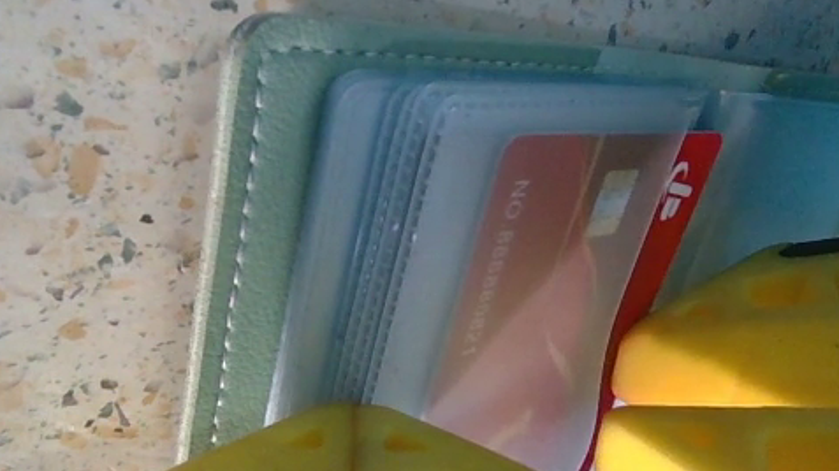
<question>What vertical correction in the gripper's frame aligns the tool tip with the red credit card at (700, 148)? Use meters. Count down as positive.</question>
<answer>-0.028</answer>
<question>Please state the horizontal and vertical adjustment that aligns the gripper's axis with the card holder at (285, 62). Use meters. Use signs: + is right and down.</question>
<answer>[-0.008, -0.051]</answer>
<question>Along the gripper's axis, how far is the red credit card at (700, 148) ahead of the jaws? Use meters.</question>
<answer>0.037</answer>
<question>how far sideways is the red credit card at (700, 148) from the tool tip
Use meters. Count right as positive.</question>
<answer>+0.057</answer>
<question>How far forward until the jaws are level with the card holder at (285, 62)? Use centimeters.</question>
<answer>0.6</answer>
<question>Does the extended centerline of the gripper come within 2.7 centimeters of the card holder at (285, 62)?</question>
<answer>no</answer>
